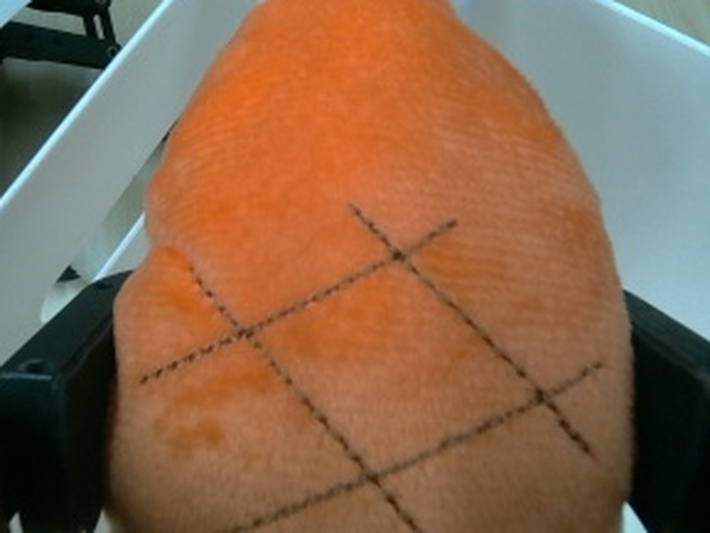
**What is the distance between the spot at (654, 462) and the orange plush toy at pixel (367, 286), measured point to point?
a. 4.6 cm
b. 9.3 cm**
a

**whats closer to the camera the spot at (23, 276) or the orange plush toy at pixel (367, 286)
a. the orange plush toy at pixel (367, 286)
b. the spot at (23, 276)**
a

**How far does the camera sit from the spot at (679, 372)?
a. 6.9 cm
b. 4.5 cm**
a

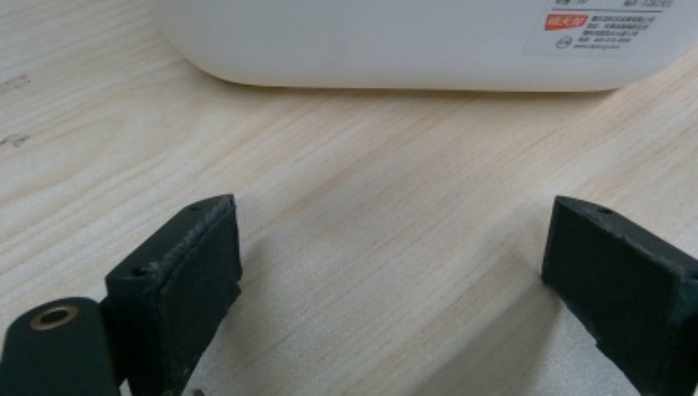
**What is the distance between the pale wooden table at pixel (355, 184) and the small printed label at pixel (607, 20), measured point to point?
a. 9.9 cm
b. 5.1 cm**
a

**whats closer to the camera the white tub at pixel (409, 31) or the pale wooden table at pixel (355, 184)
a. the pale wooden table
b. the white tub**
b

**How far does the camera sit from the spot at (353, 225)?
a. 25.4 cm
b. 14.2 cm**
b

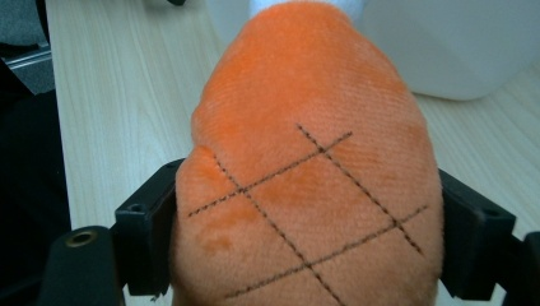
**What is the distance between the spot at (452, 93) and the plush toy at pixel (306, 172), measured point to point?
a. 73.8 cm
b. 40.3 cm
c. 22.0 cm**
c

**whats closer to the camera the spot at (71, 199) or the plush toy at pixel (306, 172)
a. the spot at (71, 199)
b. the plush toy at pixel (306, 172)**
b

**How far does the camera sit from the spot at (534, 195)?
a. 30.0 cm
b. 20.4 cm**
b

